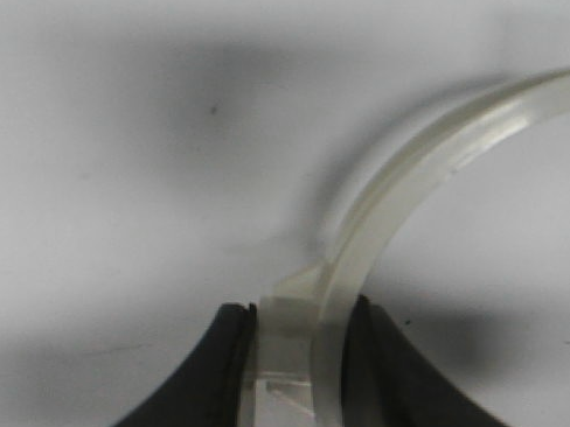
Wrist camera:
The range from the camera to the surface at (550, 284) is 0.17 metres.
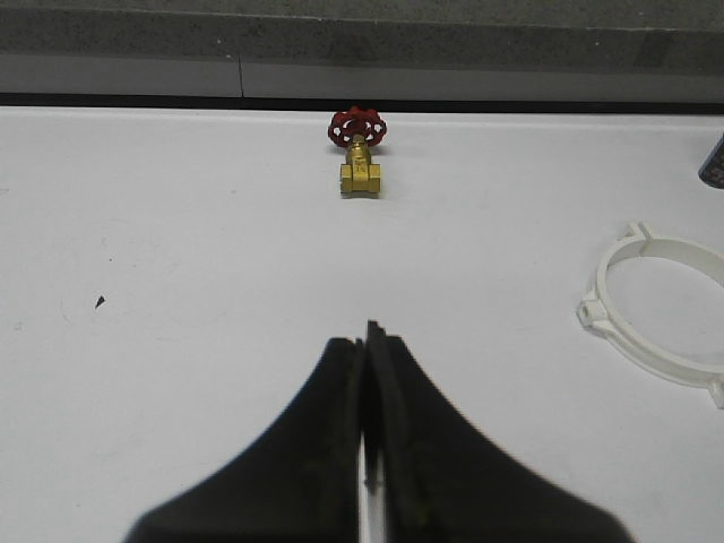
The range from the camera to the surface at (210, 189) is 0.47 metres.
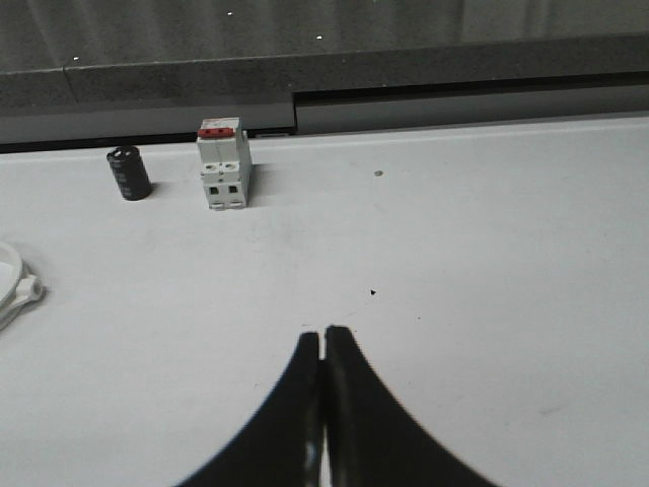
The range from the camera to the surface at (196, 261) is 0.42 metres.
